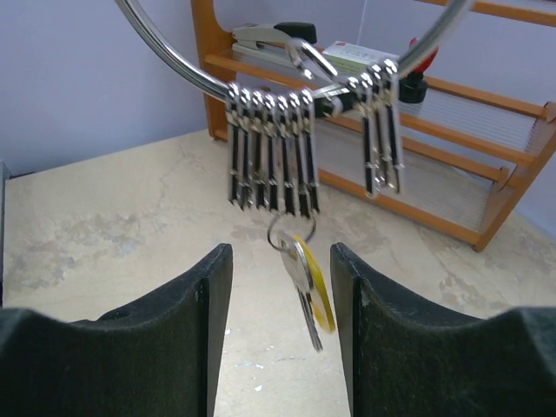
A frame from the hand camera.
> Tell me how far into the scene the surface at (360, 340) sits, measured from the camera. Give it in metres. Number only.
0.09
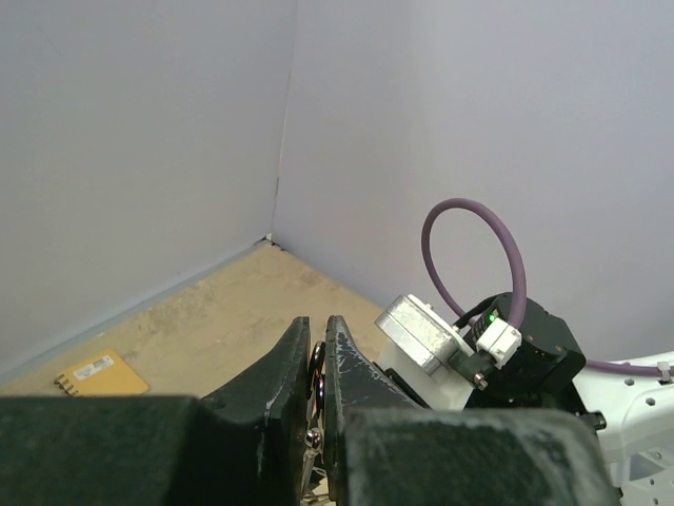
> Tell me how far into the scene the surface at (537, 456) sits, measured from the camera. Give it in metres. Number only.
0.03
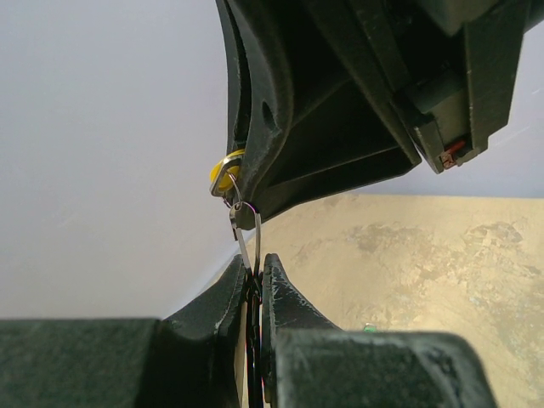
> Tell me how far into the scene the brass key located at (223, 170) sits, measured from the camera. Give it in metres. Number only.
0.12
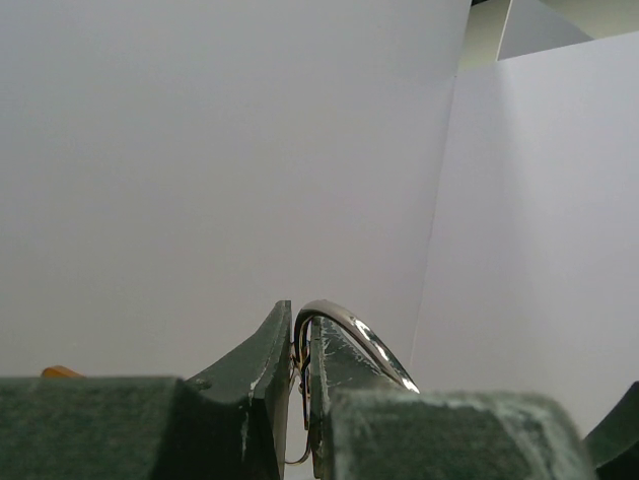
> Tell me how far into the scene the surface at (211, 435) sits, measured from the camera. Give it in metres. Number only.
0.04
